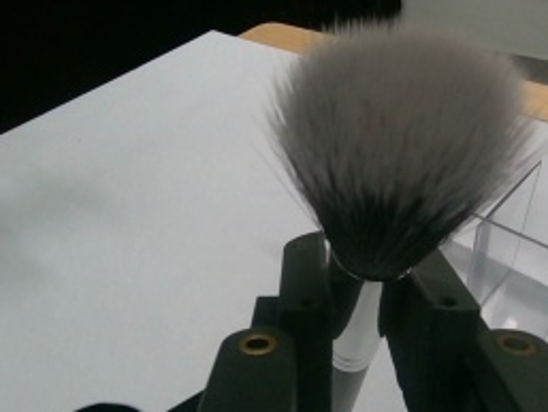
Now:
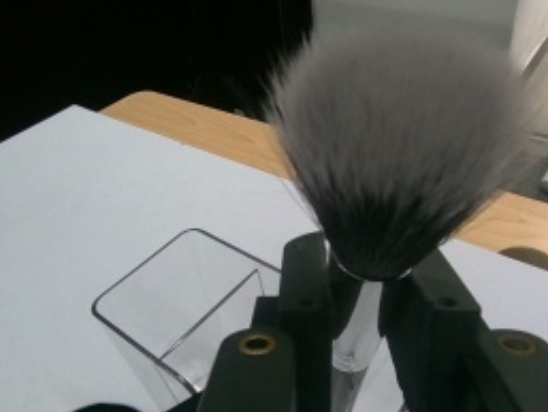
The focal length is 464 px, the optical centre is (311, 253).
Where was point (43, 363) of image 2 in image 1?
[231, 221]
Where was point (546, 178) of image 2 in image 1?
out of view
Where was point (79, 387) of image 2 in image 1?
[266, 238]
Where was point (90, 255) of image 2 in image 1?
[254, 144]
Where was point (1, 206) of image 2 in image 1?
[165, 107]
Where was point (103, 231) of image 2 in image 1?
[262, 127]
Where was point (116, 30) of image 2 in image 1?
out of view
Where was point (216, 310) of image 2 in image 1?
hidden
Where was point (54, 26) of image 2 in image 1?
out of view
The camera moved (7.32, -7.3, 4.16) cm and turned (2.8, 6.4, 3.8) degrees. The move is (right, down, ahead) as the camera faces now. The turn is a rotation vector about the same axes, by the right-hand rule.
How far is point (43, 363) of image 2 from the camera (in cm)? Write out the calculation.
In image 1: (231, 221)
Lens distortion: small
With the camera's turn undone = (231, 221) rotated by (-2.8, -6.4, -3.8) degrees = (175, 250)
Parallax in x = 175 − 43 = 132 px
Pixels from centre = 175 − 311 = -136 px
Depth = (focal length × move right − pixels from centre × move ahead) ÷ parallax = (464 × 7.32 − (-136) × 4.16) ÷ 132 = (3396.48 − (-565.76)) ÷ 132 = 3962.24 ÷ 132 = 30.0 cm
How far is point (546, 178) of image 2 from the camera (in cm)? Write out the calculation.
In image 1: out of view, so can't triangulate
Estimated depth ≈ 140.9 cm
